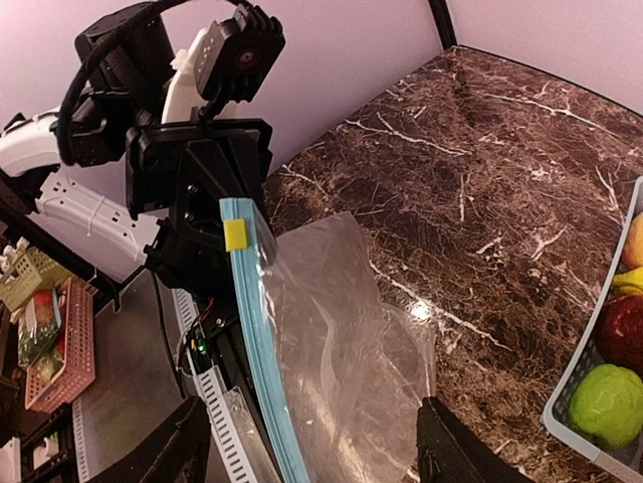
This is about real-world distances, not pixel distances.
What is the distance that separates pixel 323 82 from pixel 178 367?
1.977ft

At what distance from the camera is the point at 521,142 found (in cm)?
45.5

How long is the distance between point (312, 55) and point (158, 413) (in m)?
0.707

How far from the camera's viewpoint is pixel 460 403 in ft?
1.024

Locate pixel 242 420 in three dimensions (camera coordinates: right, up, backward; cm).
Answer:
(-9.2, -23.5, -40.7)

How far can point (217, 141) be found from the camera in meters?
0.195

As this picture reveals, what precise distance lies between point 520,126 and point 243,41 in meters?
0.508

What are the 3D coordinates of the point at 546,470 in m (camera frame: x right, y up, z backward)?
(0.227, -0.222, -0.229)

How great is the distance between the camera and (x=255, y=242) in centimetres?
16.4

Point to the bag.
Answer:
(342, 342)

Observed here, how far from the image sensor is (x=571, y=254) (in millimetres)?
334

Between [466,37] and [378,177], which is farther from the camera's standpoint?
[466,37]

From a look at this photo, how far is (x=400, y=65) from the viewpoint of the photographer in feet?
2.337

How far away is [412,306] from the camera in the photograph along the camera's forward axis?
1.318ft

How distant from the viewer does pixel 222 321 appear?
0.510 meters

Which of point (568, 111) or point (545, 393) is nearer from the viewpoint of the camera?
point (545, 393)

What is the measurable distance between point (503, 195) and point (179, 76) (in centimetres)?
42.5
